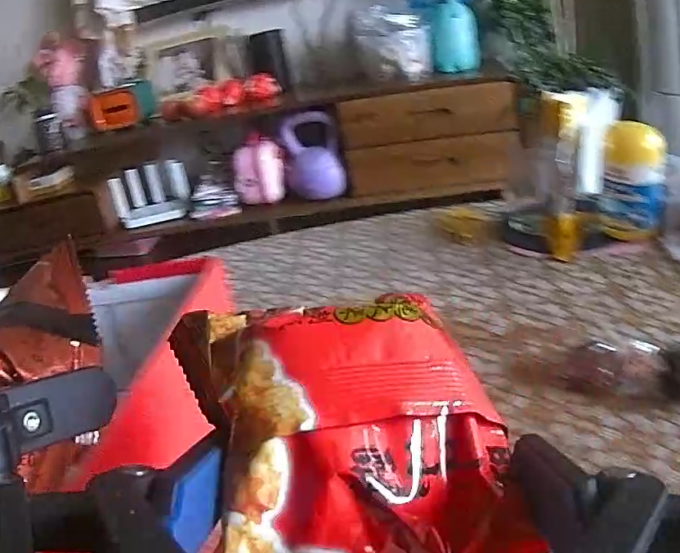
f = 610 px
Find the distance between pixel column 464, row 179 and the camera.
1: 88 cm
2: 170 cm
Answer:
2
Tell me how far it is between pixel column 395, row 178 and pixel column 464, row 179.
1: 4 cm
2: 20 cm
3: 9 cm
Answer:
2
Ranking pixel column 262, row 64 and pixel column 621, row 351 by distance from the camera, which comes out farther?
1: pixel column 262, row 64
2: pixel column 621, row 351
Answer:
1
